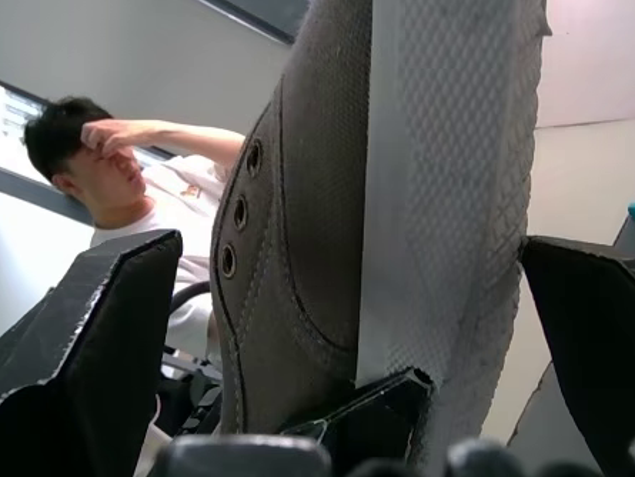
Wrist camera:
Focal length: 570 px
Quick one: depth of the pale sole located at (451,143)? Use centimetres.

8.4 cm

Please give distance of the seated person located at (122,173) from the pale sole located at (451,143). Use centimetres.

92.0 cm

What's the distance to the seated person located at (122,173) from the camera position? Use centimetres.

93.1 cm

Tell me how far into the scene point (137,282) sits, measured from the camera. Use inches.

3.1 in

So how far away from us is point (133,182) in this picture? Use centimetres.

94.0 cm

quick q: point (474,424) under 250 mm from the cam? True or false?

true

